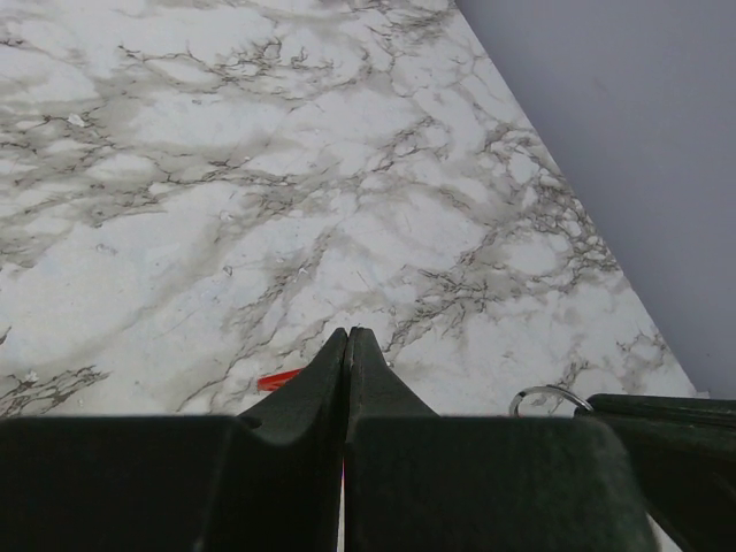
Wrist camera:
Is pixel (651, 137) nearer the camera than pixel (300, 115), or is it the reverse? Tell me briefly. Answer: Pixel (300, 115), by the look of it.
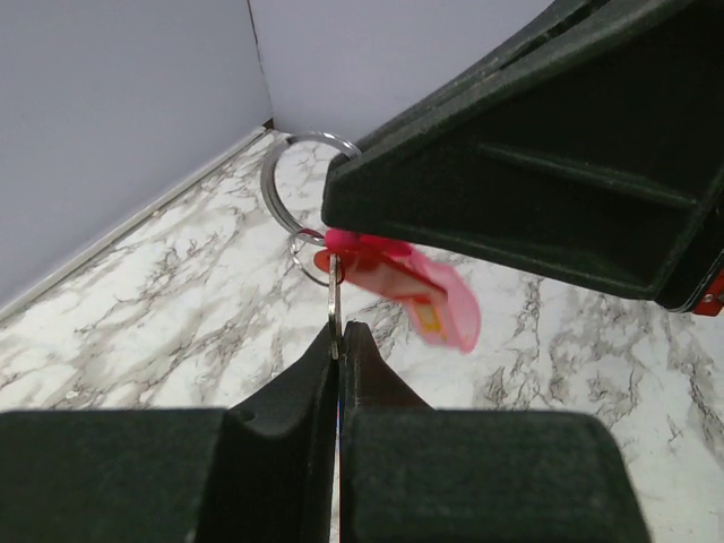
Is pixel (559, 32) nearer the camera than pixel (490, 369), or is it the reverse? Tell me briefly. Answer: Pixel (559, 32), by the look of it.
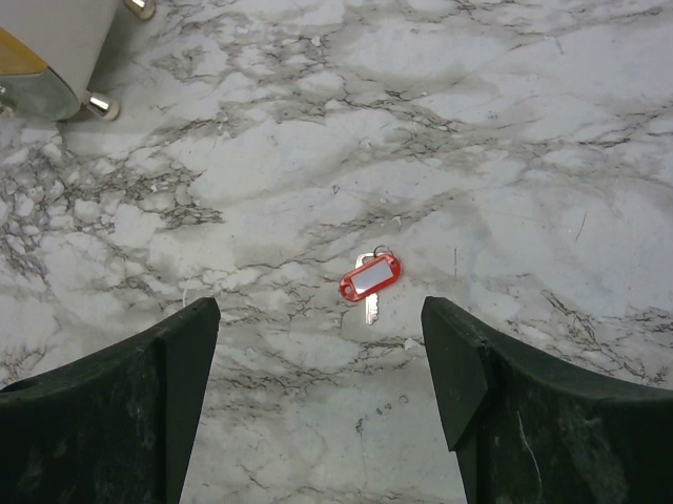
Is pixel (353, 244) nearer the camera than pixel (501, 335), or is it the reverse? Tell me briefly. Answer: Pixel (501, 335), by the look of it.
